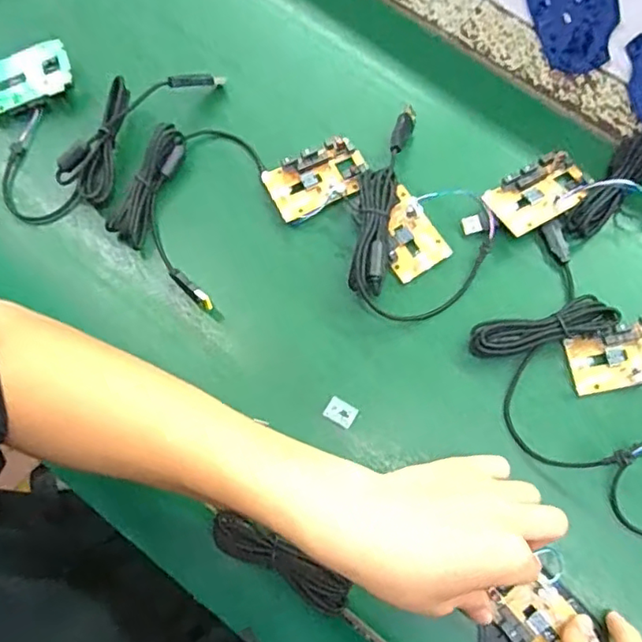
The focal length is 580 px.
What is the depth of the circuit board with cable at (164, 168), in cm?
44.4
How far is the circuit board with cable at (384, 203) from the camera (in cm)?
42.8
